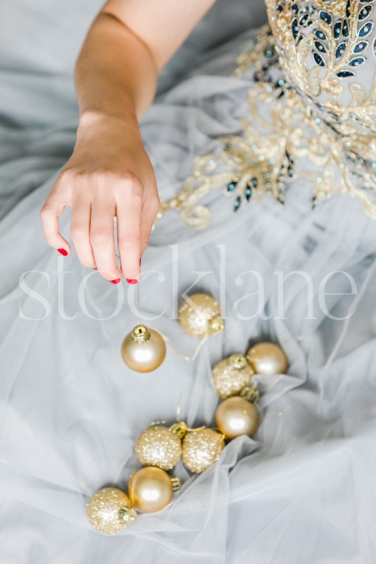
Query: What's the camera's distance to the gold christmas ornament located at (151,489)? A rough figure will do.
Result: 78 centimetres
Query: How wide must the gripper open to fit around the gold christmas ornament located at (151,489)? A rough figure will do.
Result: 4 centimetres
